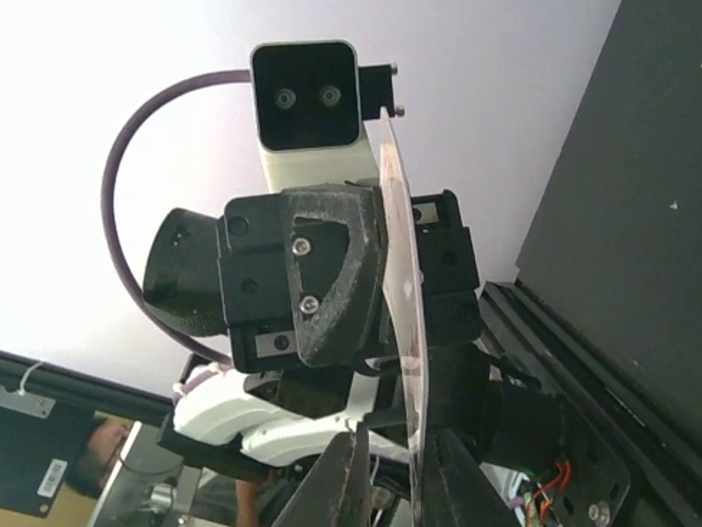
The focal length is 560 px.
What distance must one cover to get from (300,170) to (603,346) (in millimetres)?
304

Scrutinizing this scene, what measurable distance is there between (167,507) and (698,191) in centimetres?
88.1

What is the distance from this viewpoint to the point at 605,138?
20.58 inches

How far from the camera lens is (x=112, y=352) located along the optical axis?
739 millimetres

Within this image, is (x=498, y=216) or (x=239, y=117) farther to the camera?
(x=498, y=216)

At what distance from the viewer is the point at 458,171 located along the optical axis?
27.30 inches

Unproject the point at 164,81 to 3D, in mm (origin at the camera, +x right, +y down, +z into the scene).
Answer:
(-212, -208, 649)

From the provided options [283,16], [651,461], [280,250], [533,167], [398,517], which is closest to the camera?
[280,250]

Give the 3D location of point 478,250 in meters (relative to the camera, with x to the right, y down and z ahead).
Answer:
(0.165, -0.017, 0.718)

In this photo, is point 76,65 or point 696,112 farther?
point 76,65

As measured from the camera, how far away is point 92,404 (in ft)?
2.42

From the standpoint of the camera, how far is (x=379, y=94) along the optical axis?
0.763 ft

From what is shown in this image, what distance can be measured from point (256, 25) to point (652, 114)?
1.393ft

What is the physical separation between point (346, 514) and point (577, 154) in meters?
0.58

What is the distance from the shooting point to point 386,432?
0.39m

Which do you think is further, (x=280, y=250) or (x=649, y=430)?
(x=649, y=430)

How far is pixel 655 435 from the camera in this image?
1.113 ft

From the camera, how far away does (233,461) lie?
53.9 cm

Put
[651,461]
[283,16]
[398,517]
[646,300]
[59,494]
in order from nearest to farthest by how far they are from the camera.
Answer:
1. [651,461]
2. [646,300]
3. [283,16]
4. [398,517]
5. [59,494]

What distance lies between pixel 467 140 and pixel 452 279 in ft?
1.62

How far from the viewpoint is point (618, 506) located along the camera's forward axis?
12.95 inches

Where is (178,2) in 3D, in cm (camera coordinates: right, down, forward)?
(-18.9, -28.8, 62.4)

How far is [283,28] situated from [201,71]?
0.344 feet
